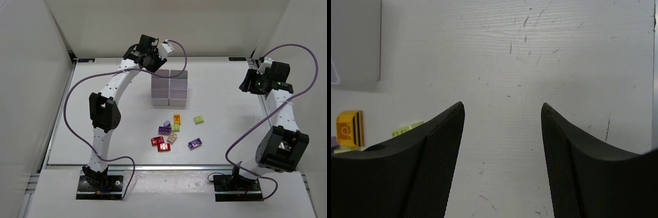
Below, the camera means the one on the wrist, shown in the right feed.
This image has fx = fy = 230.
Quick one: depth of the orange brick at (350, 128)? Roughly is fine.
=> Its depth is about 37 cm.
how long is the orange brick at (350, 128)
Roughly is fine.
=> Maybe 6 cm.
